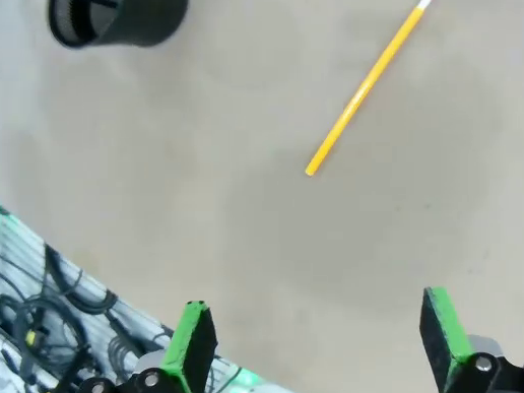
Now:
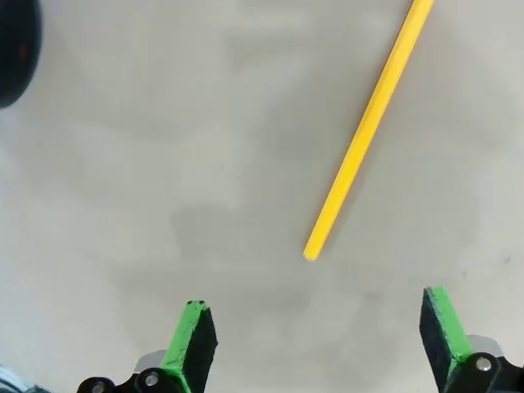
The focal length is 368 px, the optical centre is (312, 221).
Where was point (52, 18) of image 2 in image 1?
[195, 7]
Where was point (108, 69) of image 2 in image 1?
[223, 45]
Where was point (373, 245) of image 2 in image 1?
[344, 175]
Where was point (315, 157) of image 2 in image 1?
[322, 117]
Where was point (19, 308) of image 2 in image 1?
[93, 185]
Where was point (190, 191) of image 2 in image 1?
[250, 122]
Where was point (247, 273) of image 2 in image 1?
[268, 179]
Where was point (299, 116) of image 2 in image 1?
[318, 93]
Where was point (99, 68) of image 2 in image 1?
[218, 43]
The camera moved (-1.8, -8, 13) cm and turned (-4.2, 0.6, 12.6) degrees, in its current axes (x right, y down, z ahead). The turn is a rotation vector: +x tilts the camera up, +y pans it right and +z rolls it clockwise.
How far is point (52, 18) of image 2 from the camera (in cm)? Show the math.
In image 1: (195, 7)
Lens distortion: too large to triangulate
Estimated depth ~ 12.8 cm
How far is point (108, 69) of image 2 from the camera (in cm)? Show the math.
In image 1: (223, 45)
Lens distortion: too large to triangulate
Estimated depth ~ 14.2 cm
